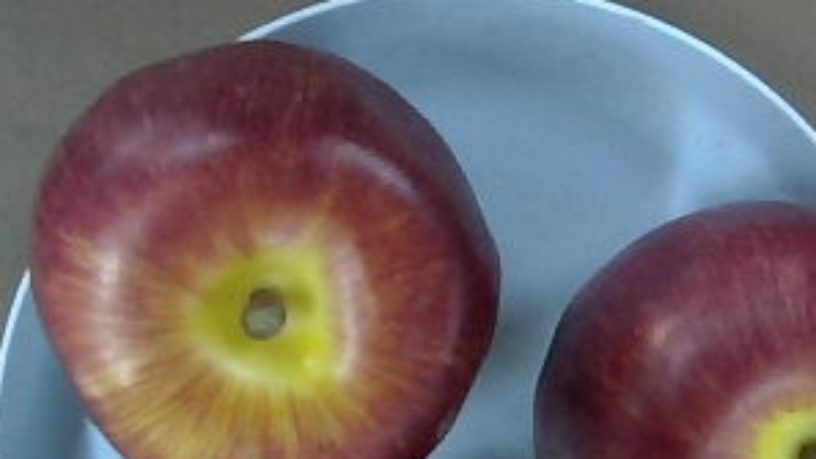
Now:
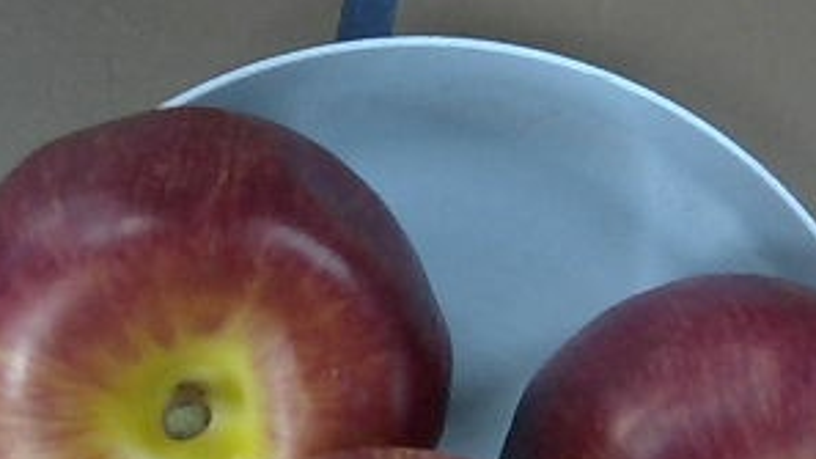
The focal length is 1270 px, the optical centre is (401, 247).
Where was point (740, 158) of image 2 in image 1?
[767, 95]
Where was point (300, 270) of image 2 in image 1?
[368, 183]
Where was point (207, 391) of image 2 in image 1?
[282, 296]
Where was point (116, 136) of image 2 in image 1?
[196, 64]
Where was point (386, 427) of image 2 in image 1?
[444, 329]
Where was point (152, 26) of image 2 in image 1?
out of view
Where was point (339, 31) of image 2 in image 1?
out of view
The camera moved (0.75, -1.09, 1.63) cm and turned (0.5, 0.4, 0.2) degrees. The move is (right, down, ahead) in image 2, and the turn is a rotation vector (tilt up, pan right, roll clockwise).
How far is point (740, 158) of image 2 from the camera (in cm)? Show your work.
In image 1: (767, 95)
Lens distortion: small
Without the rotation = (767, 95) rotated by (-0.5, -0.4, -0.2) degrees = (757, 105)
Disparity in y = 105 - 158 = -53 px
Pixels from centre = 105 - 247 = -142 px
Depth = (focal length * move down - pixels from centre * move ahead) / disparity = (1270 * (-1.09) - (-142) * 1.63) / (-53) = (-1384.3 - (-231.46)) / (-53) = -1152.84 / (-53) = 21.8 cm
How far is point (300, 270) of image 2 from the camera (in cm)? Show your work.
In image 1: (368, 183)
Lens distortion: small
Without the rotation = (368, 183) rotated by (-0.5, -0.4, -0.2) degrees = (359, 194)
Disparity in y = 194 - 270 = -76 px
Pixels from centre = 194 - 247 = -53 px
Depth = (focal length * move down - pixels from centre * move ahead) / disparity = (1270 * (-1.09) - (-53) * 1.63) / (-76) = (-1384.3 - (-86.39)) / (-76) = -1297.91 / (-76) = 17.1 cm
